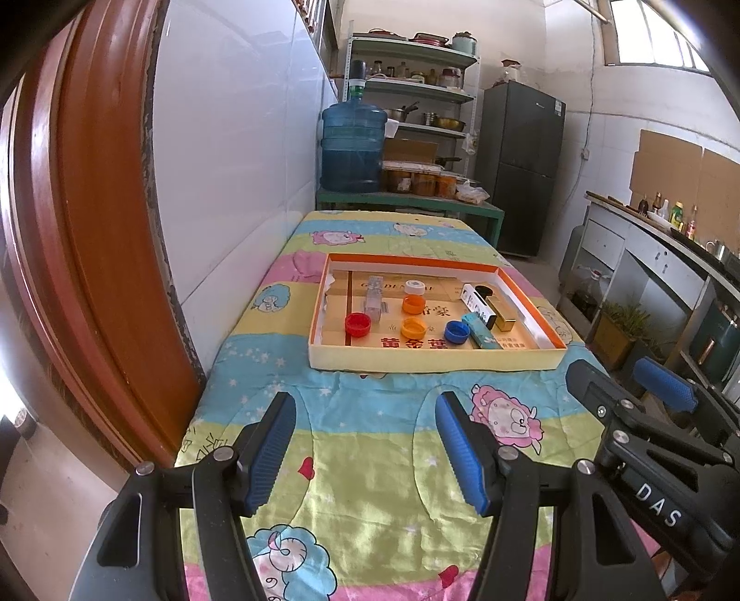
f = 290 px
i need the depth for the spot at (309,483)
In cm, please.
18.1 cm
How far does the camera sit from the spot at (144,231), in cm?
15.9 cm
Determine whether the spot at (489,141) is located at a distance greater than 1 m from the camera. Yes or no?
Yes
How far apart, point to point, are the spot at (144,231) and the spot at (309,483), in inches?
8.9 in
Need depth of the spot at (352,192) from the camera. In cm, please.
105.9 cm
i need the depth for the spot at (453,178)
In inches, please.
43.1 in
